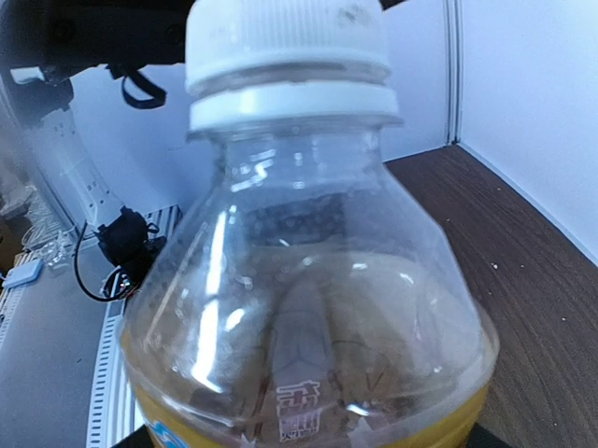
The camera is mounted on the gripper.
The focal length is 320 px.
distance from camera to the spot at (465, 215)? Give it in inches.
20.6
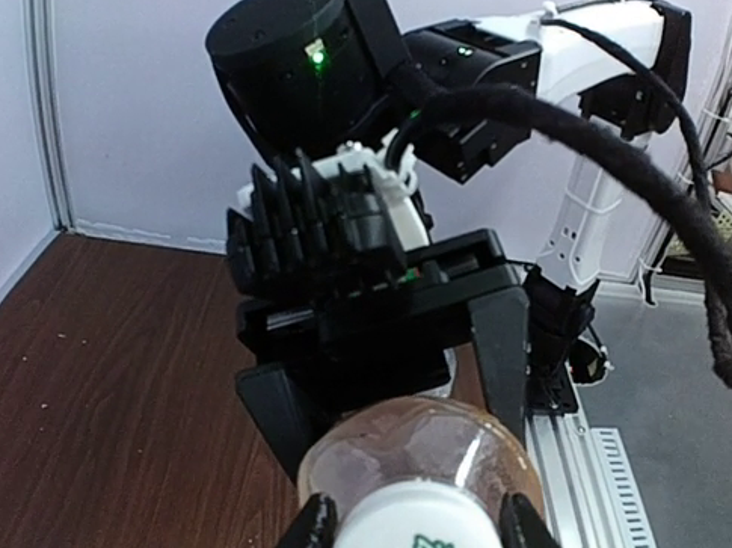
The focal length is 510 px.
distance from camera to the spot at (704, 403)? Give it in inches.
23.2
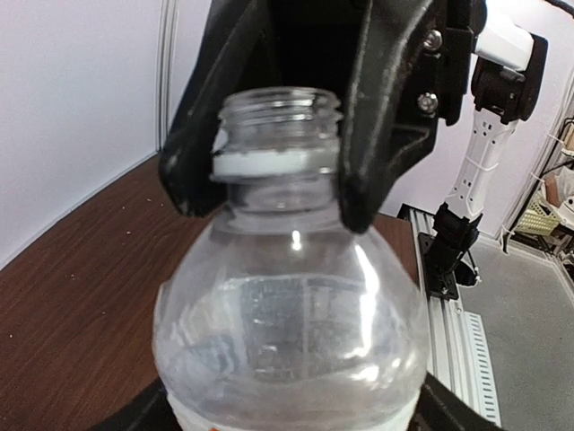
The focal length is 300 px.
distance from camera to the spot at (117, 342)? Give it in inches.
12.8
